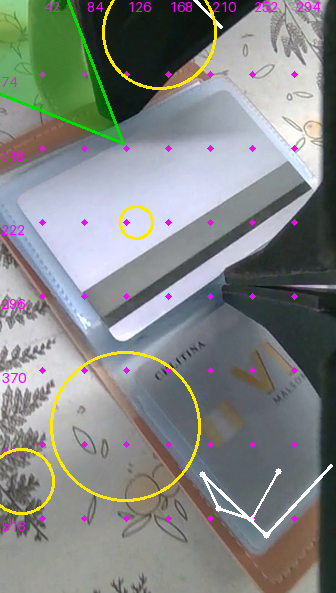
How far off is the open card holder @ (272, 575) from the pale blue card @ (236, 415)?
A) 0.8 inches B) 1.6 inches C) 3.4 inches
B) 1.6 inches
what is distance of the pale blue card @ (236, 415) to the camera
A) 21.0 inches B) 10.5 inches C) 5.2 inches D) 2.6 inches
C) 5.2 inches
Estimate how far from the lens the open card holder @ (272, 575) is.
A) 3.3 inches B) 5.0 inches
B) 5.0 inches
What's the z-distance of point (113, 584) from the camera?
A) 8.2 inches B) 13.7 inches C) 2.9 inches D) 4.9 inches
D) 4.9 inches
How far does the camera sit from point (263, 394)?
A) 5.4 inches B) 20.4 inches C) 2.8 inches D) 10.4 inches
A) 5.4 inches
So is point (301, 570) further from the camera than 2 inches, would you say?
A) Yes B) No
A) Yes
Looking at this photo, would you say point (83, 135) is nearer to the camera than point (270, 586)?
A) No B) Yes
A) No
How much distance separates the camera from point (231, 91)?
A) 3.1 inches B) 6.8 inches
B) 6.8 inches
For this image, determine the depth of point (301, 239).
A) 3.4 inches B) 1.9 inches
A) 3.4 inches
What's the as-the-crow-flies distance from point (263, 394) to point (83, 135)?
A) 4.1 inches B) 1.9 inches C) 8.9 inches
A) 4.1 inches
